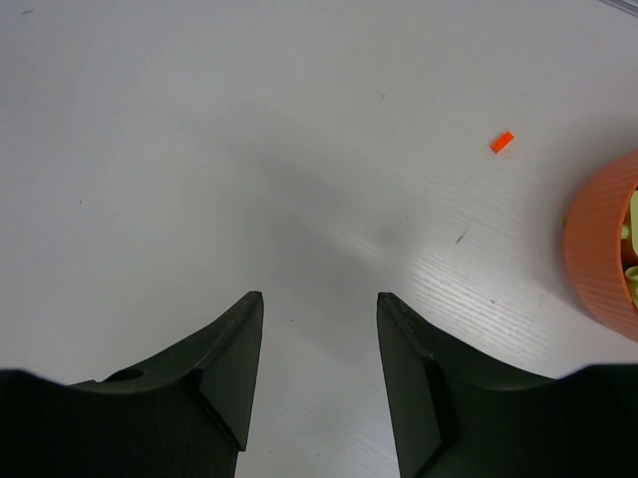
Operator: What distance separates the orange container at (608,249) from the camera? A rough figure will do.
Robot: 23 cm
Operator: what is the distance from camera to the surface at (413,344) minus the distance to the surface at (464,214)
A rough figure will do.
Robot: -23 cm
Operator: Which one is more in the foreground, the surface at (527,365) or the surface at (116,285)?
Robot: the surface at (527,365)
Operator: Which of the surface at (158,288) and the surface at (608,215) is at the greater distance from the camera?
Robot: the surface at (158,288)
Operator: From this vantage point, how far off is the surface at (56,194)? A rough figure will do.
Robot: 38 cm
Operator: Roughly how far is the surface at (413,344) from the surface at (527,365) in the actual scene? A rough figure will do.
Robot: 27 cm
